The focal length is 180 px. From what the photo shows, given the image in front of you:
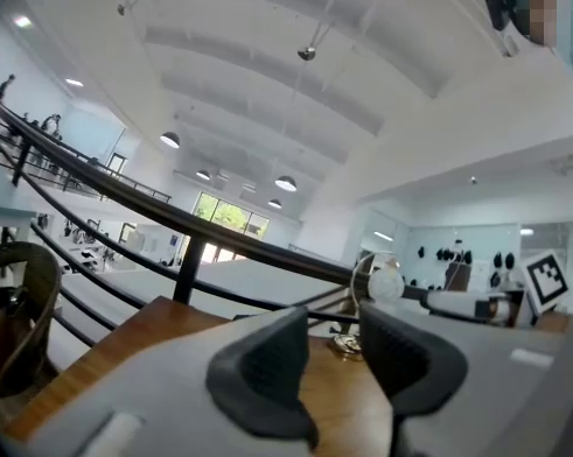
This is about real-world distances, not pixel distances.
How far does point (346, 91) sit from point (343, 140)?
4.515 ft

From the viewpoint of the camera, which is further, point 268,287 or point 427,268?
point 427,268

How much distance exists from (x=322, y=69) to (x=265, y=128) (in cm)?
241.9

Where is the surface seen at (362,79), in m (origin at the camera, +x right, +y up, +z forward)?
(1.148, 2.531, 2.214)

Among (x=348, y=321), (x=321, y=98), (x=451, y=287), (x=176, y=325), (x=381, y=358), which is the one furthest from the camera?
(x=321, y=98)

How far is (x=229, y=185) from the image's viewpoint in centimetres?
674.5

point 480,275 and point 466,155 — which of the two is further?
point 480,275

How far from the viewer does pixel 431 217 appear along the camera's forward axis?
3253 mm

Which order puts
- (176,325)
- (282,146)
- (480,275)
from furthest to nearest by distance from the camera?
(282,146) → (480,275) → (176,325)

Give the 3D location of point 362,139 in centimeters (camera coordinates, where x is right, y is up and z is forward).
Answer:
(171.9, 213.5, 359.6)

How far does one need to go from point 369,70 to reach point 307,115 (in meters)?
1.811

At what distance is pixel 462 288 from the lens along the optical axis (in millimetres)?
965

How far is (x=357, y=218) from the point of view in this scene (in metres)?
3.700

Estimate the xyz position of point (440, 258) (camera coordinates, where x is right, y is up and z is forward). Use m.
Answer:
(3.211, -0.684, 2.820)

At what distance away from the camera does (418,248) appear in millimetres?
3495

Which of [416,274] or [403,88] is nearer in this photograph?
[403,88]

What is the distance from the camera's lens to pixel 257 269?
2160 mm

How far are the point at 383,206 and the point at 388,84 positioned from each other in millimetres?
2706

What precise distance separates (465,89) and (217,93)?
511.2cm

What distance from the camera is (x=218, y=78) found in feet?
10.856

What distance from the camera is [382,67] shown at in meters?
1.814

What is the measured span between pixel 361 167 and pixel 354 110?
124.0 cm

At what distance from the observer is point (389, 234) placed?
3.965m
